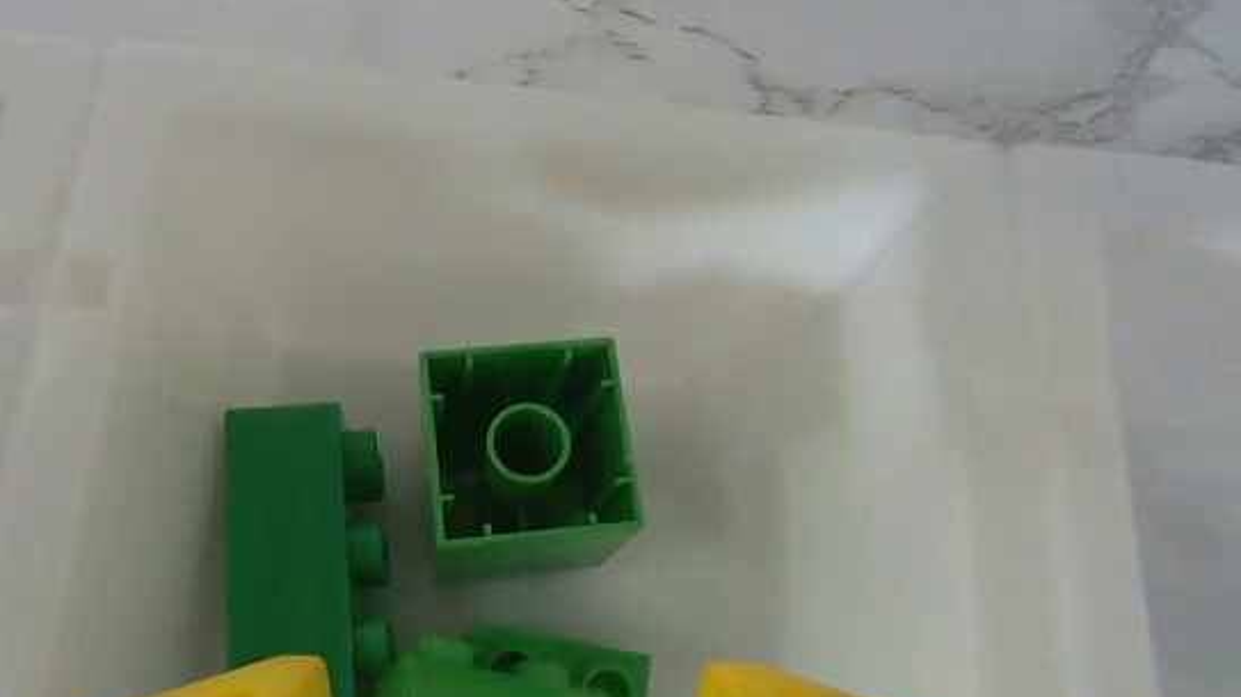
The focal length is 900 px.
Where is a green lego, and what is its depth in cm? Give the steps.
Pixel: (533, 476)
Opposite edges: (431, 467), (629, 450)
Apparent size = √((629 − 431)² + (467 − 450)²) = 199 px
Real size ≈ 3.2 cm
Depth = focal length × real size / apparent size = 900 × 3.2 / 199 = 14.5 cm
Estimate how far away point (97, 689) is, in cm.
10.6
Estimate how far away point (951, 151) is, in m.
0.119
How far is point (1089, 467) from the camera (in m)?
0.106
